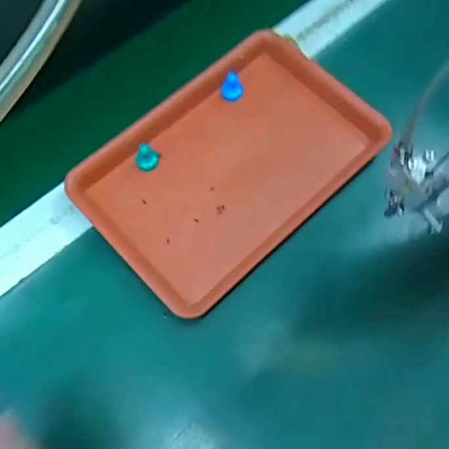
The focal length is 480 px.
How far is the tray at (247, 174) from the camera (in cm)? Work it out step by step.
Endpoints: (122, 259), (325, 71)
Actual span ≈ 22.9 cm
Span in the image = sqrt((325 - 122)^2 + (259 - 71)^2) = 277 px
Depth = focal length * actual span / span in the image = 480 * 22.9 / 277 = 39.7 cm
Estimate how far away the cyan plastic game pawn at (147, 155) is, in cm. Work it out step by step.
Endpoints: (146, 143), (146, 171)
Actual span ≈ 2.3 cm
Span in the image = 171 - 143 = 28 px
Depth = focal length * actual span / span in the image = 480 * 2.3 / 28 = 39.4 cm
